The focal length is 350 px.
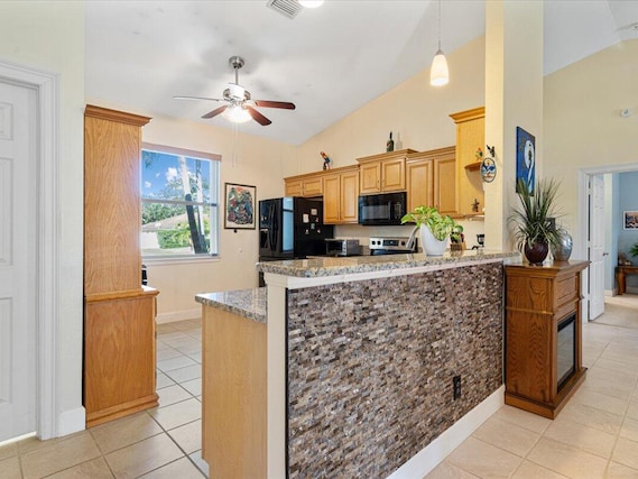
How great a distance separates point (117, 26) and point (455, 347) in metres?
3.84

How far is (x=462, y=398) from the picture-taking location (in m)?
2.05

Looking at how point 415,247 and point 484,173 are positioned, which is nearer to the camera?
point 484,173

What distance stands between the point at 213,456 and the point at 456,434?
1.34 m

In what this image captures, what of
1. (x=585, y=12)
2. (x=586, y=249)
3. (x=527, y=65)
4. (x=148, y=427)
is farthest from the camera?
(x=586, y=249)

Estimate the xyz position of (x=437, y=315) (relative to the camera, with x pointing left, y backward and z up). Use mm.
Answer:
(-643, -1844, -410)

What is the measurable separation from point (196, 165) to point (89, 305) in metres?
3.35

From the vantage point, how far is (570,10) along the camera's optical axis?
3.69 m

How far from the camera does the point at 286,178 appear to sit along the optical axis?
6.09 m

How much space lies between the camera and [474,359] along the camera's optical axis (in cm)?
217

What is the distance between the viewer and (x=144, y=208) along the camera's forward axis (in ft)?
15.6

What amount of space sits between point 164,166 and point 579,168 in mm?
5741

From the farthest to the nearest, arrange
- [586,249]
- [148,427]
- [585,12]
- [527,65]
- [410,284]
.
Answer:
[586,249]
[585,12]
[527,65]
[148,427]
[410,284]

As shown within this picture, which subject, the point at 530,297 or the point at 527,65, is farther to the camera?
the point at 527,65

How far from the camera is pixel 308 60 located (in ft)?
13.1

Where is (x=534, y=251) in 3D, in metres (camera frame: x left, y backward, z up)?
(-1.59, -2.50, -0.09)

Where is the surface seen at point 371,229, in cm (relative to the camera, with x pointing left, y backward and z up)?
(-81, -523, 15)

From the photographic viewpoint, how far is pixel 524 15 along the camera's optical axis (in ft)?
9.41

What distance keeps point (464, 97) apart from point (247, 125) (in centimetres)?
314

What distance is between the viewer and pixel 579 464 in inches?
70.3

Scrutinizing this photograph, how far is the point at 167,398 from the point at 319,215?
3545mm

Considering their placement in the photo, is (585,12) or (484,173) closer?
(484,173)

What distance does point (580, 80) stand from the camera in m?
4.56
